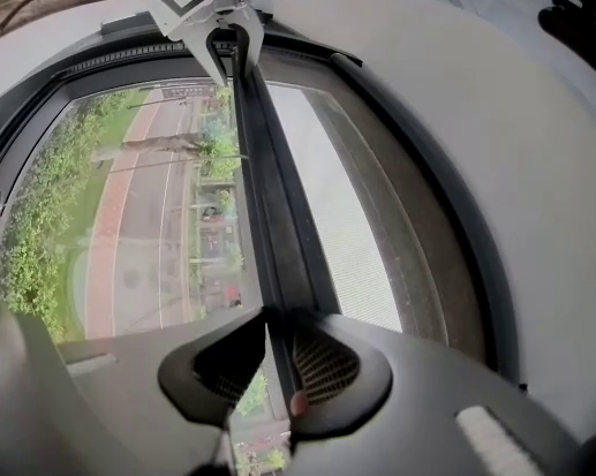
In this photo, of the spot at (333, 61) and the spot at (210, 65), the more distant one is the spot at (333, 61).
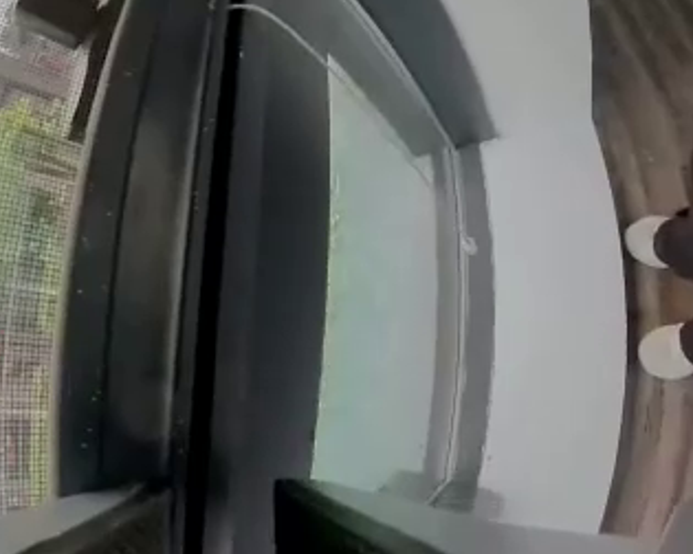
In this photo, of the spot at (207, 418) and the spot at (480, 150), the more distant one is the spot at (480, 150).
